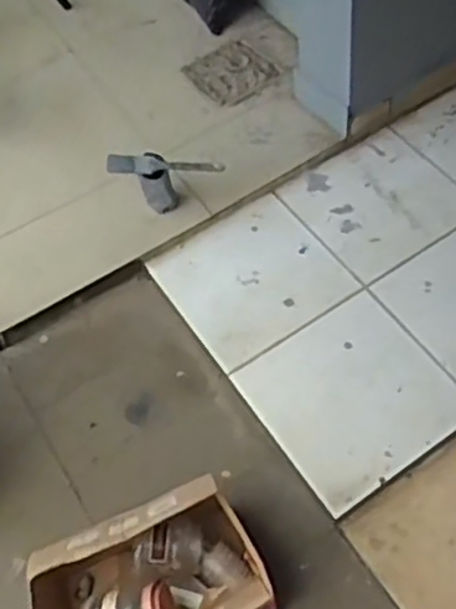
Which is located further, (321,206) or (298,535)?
(321,206)

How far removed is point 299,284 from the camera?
5.981 ft

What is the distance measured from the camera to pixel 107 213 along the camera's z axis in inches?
78.67

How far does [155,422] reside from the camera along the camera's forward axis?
66.33 inches

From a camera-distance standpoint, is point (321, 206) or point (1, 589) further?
point (321, 206)

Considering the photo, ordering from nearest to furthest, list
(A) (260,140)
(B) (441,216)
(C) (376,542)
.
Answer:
1. (C) (376,542)
2. (B) (441,216)
3. (A) (260,140)

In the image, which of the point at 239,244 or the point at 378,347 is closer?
the point at 378,347

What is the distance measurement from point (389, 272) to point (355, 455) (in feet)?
1.586

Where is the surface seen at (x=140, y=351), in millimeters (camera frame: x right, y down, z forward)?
(-208, 112, 1784)

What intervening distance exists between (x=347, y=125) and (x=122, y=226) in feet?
2.267

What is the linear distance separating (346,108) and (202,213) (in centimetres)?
48.9

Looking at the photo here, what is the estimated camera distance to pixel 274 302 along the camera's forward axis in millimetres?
1810

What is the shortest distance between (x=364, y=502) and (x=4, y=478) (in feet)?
2.606

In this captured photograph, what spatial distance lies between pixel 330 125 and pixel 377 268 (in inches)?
18.93

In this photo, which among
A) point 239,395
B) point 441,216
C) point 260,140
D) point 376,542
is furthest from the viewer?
point 260,140

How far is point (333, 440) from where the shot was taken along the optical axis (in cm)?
160.3

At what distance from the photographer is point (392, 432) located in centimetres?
159.9

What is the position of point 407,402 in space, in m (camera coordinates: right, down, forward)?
(0.402, 0.219, 1.633)

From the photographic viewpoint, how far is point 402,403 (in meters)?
1.631

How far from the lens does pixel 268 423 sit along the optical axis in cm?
164.5

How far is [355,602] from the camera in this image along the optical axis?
1.428 meters

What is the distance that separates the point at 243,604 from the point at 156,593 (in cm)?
16.0

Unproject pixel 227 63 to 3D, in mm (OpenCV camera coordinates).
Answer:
(-1, -767, 2327)
